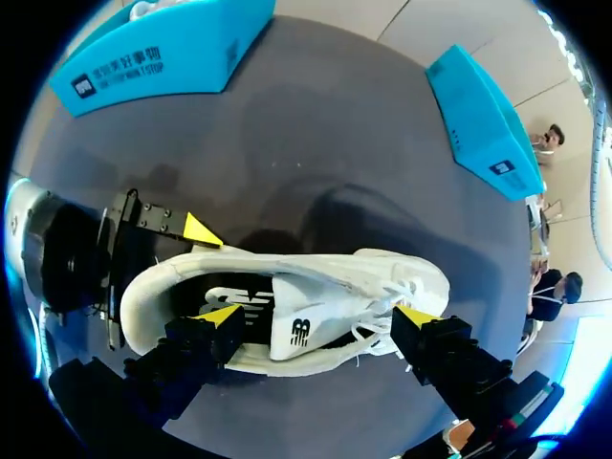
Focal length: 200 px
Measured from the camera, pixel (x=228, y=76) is 18.0 centimetres away.
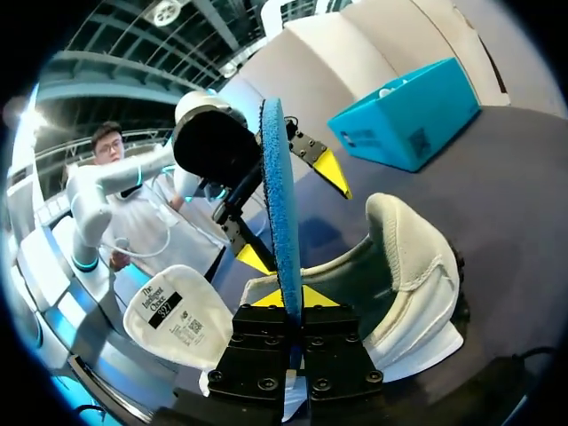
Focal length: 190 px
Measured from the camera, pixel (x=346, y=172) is 50.5 centimetres away.
